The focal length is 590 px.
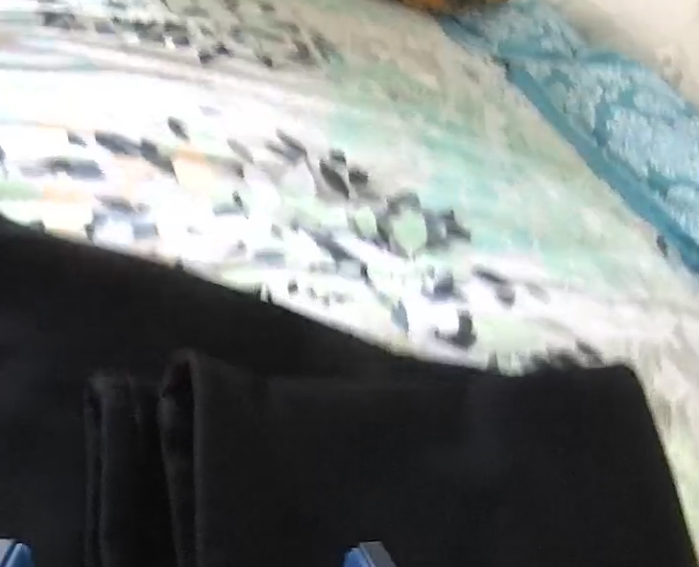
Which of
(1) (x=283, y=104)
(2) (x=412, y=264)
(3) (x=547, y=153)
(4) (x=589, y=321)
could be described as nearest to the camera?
(2) (x=412, y=264)

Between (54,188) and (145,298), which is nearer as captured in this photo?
(145,298)

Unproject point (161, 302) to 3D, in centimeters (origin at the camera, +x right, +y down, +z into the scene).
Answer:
(-7.6, 0.7, 23.3)

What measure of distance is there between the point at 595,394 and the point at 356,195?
0.736 feet

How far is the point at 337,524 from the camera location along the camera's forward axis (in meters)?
0.18

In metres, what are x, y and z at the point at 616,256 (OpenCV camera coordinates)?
(0.299, -0.041, 0.612)

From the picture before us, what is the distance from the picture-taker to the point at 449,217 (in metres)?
0.48

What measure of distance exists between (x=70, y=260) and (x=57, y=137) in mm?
161

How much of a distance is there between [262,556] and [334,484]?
0.04 meters

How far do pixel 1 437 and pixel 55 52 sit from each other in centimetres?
38.6

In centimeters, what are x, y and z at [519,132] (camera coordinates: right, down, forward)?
(24.6, -21.4, 79.7)

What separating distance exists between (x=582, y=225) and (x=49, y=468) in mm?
599

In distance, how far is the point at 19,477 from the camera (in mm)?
160

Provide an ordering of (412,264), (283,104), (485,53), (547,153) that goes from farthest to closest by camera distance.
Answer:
(485,53) → (547,153) → (283,104) → (412,264)

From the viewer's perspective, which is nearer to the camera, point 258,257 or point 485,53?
point 258,257

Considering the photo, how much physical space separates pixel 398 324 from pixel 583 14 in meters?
1.31

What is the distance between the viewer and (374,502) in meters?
0.20

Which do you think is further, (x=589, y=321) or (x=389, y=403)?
(x=589, y=321)

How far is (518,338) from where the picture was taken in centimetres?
38.1

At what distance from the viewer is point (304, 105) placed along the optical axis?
54.3 cm

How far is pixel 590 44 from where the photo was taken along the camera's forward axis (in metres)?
1.23

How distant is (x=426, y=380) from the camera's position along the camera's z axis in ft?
0.90

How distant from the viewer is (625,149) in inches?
34.51
